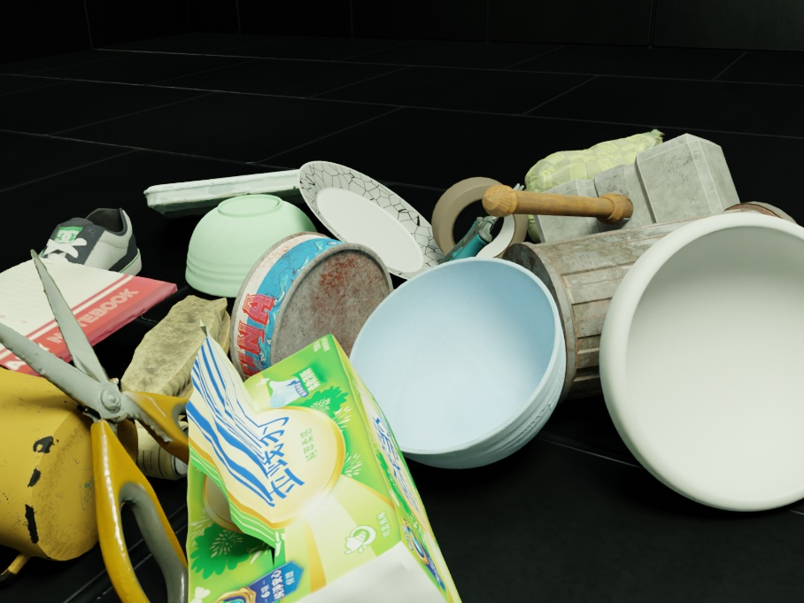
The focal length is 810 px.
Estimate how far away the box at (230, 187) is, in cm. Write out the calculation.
Edges: (147, 202), (299, 185)
Actual size ≈ 18.0 cm
Size in pixels = √((299 - 147)² + (202 - 185)²) = 153 px
Distance = focal length · actual size / size in pixels = 810 · 18.0 / 153 = 95.3 cm
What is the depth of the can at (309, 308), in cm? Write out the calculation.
Edges: (237, 295), (389, 294)
Actual size ≈ 11.1 cm
Size in pixels = √((389 - 237)² + (295 - 294)²) = 152 px
Distance = focal length · actual size / size in pixels = 810 · 11.1 / 152 = 59.2 cm
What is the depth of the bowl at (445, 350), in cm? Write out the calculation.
Edges: (349, 360), (565, 360)
Actual size ≈ 14.5 cm
Size in pixels = 565 - 349 = 216 px
Distance = focal length · actual size / size in pixels = 810 · 14.5 / 216 = 54.4 cm
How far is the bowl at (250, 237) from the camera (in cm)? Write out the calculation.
Edges: (189, 285), (290, 202)
Actual size ≈ 13.6 cm
Size in pixels = √((290 - 189)² + (285 - 202)²) = 131 px
Distance = focal length · actual size / size in pixels = 810 · 13.6 / 131 = 84.1 cm
